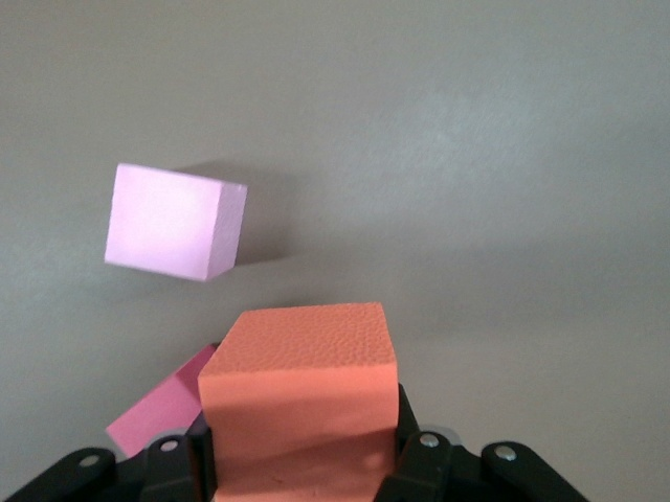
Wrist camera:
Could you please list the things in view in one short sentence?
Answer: There is an orange block, a light pink block, a darker pink block and a black gripper over a plain grey surface.
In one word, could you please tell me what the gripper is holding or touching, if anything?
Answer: Block
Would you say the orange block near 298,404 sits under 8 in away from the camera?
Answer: Yes.
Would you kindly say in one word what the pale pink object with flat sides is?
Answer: Block
